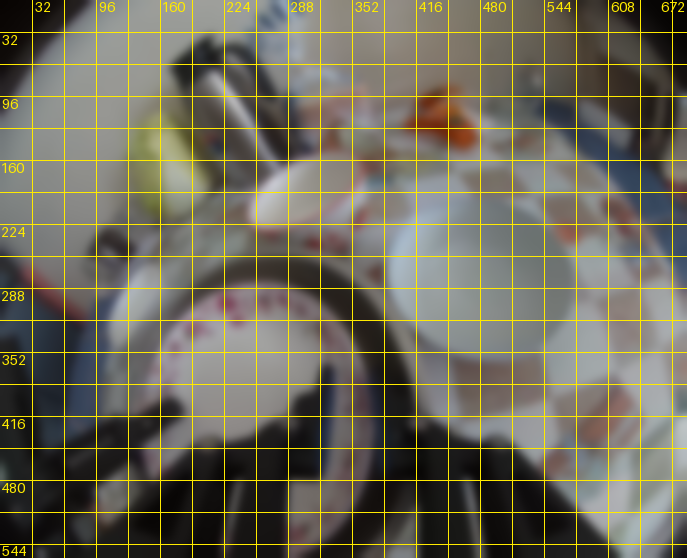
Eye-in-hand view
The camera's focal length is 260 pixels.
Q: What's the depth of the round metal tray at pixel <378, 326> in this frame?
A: 13.2 cm
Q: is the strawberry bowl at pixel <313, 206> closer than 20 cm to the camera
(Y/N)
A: N
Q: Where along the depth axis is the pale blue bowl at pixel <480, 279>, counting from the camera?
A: 17.2 cm
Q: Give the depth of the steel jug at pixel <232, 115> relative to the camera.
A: 29.2 cm
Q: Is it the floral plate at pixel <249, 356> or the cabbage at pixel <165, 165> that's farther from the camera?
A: the cabbage
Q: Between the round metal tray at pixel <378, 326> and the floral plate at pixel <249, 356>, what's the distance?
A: 10.0 cm
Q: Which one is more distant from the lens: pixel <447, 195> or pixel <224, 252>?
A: pixel <224, 252>
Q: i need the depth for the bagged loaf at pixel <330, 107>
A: 27.7 cm
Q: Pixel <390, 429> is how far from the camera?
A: 7.5 cm
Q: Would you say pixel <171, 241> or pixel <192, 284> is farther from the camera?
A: pixel <171, 241>
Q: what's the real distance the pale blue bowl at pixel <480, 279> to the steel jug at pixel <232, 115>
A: 39.5 cm
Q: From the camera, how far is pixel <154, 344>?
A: 18.0 cm
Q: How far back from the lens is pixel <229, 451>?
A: 6.7 cm
